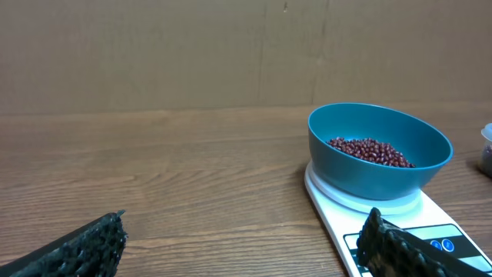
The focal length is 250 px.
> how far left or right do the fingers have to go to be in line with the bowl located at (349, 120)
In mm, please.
Maybe 161 mm right.
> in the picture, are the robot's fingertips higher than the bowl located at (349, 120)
No.
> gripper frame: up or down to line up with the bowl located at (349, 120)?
It's down in the gripper's frame.
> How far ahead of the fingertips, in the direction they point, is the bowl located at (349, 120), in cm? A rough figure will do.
Around 30 cm to go.
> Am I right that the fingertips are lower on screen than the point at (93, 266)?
No.
